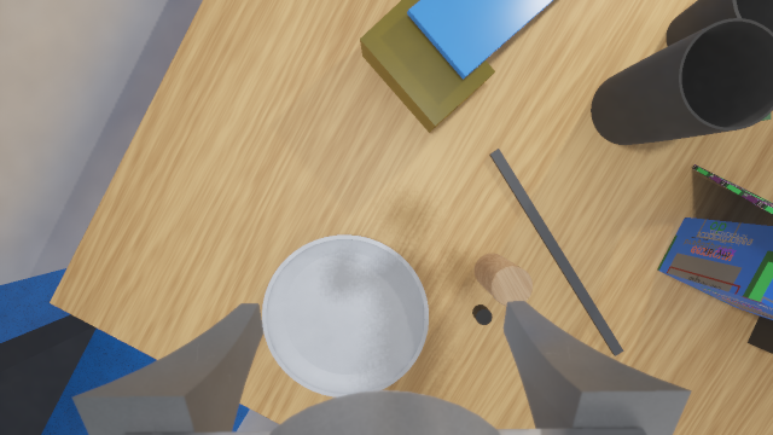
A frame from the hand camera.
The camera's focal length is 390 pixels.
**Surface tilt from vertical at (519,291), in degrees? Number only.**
90

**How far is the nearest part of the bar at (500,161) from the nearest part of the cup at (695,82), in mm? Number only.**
97

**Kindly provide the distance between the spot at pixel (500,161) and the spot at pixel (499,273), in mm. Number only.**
124

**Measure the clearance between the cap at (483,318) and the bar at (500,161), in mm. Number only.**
89

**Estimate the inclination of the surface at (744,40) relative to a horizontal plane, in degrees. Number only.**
90

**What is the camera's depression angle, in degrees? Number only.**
85

